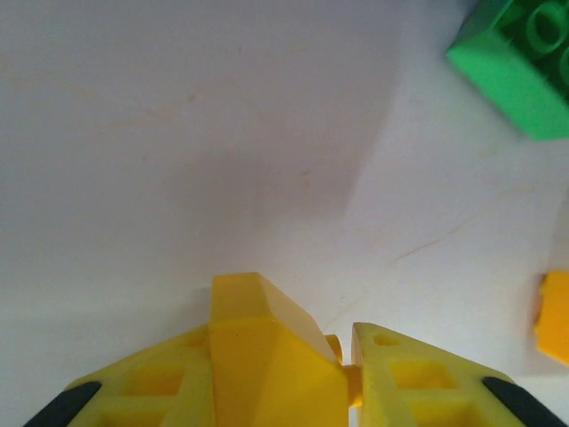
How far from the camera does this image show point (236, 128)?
0.109 m

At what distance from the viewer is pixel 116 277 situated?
0.106m

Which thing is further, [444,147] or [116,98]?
[444,147]

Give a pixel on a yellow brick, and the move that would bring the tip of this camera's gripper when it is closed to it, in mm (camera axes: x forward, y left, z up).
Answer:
(267, 329), offset (-22, 5, 11)

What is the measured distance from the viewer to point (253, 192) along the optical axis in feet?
0.366

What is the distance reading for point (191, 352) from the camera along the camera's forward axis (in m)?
0.076

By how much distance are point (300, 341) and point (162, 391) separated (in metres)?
0.031

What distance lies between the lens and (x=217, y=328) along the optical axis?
0.229 feet

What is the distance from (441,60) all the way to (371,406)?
11.2 centimetres

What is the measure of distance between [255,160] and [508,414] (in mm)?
87

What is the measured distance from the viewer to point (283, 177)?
0.371 ft

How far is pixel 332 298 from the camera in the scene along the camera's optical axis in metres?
0.120

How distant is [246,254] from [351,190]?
0.041 meters

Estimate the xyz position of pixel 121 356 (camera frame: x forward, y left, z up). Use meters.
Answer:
(0.108, 0.051, -0.045)

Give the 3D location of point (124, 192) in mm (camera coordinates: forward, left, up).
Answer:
(104, 48, 6)

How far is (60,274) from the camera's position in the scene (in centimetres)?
10.3
